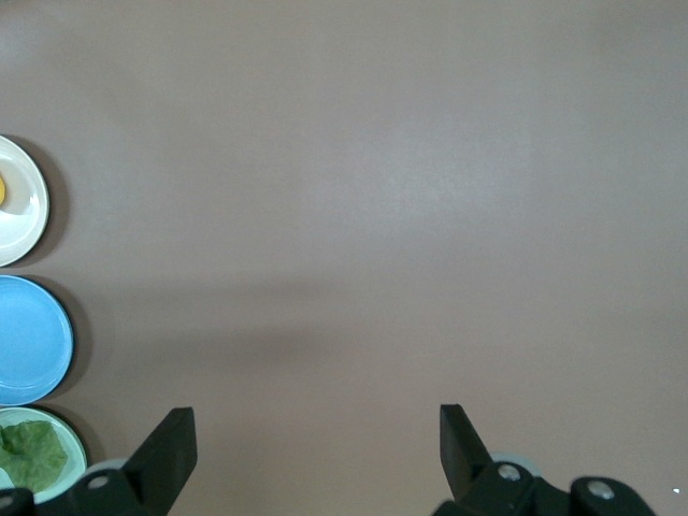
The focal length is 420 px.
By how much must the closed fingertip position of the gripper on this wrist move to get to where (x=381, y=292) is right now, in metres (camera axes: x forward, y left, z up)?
(0.453, -0.062, 0.011)

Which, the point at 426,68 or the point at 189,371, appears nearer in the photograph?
the point at 426,68

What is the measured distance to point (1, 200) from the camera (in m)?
0.606

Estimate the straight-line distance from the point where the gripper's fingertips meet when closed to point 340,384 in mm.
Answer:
485

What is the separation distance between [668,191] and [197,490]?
2.755 feet

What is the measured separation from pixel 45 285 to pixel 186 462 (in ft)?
2.088

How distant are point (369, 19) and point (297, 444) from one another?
0.636 m

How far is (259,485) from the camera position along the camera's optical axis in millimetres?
649

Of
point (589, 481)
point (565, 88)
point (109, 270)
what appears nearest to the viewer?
point (589, 481)

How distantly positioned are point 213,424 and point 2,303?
0.366 m

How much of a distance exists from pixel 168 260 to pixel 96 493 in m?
0.565

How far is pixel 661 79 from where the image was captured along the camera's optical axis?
578 millimetres

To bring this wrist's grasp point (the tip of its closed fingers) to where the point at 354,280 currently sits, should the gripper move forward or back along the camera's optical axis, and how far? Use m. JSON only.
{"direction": "forward", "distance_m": 0.453}

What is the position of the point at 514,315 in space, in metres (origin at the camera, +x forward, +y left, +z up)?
(0.614, -0.249, -0.083)

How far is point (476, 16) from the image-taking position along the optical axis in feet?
1.896

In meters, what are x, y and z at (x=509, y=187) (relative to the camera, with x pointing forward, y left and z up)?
(0.598, -0.234, 0.104)

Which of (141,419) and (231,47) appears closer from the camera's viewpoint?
(231,47)

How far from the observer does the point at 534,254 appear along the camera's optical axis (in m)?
0.605

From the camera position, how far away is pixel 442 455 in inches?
5.80

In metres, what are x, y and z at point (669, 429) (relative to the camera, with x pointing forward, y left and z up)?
(0.624, -0.488, -0.257)

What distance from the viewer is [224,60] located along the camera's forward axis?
1.946 ft

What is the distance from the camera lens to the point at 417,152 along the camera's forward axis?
597 millimetres

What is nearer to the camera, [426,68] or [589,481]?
[589,481]

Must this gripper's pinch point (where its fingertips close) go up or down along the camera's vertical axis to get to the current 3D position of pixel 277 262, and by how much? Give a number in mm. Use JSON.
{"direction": "up", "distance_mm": 55}

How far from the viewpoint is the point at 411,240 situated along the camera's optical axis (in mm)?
609

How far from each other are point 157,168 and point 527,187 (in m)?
0.540

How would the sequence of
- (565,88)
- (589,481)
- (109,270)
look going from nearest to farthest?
1. (589,481)
2. (565,88)
3. (109,270)
